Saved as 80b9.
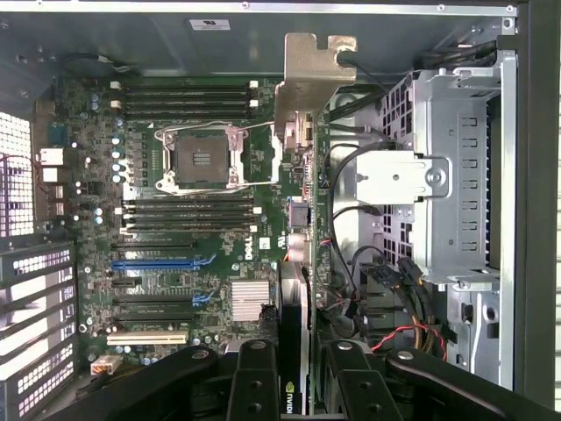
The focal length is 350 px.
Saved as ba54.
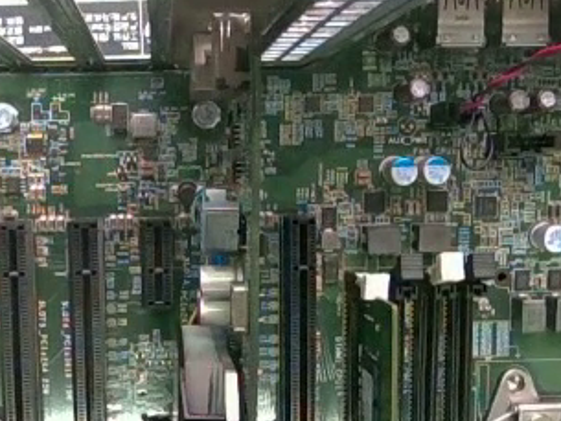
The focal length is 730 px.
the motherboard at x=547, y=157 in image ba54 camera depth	0.228 metres
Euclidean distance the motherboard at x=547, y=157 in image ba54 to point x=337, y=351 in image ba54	0.085 metres
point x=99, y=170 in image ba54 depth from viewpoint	0.206 metres
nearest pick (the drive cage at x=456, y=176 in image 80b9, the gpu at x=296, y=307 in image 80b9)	the gpu
